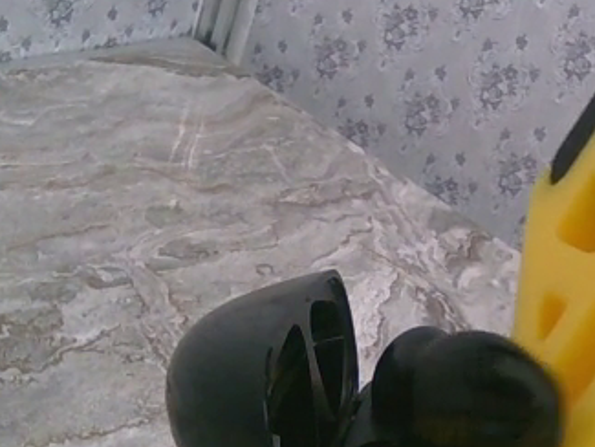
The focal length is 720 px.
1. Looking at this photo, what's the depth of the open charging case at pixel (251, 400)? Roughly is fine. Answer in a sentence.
From the viewpoint of this photo, the open charging case at pixel (251, 400) is 7cm away.
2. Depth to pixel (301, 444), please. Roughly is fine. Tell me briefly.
The camera is separated from pixel (301, 444) by 7cm.
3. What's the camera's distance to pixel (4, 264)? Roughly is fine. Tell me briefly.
In this image, the depth of pixel (4, 264) is roughly 42cm.
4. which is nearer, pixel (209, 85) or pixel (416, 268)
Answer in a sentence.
Of pixel (209, 85) and pixel (416, 268), the lower depth value goes to pixel (416, 268).
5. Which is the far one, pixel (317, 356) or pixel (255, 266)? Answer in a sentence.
Checking pixel (317, 356) against pixel (255, 266), the farther from the camera turns out to be pixel (255, 266).
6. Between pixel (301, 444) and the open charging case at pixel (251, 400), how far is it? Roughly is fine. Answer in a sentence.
In the real scene, the open charging case at pixel (251, 400) and pixel (301, 444) are separated by 1cm, point to point.
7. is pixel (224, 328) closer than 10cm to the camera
yes
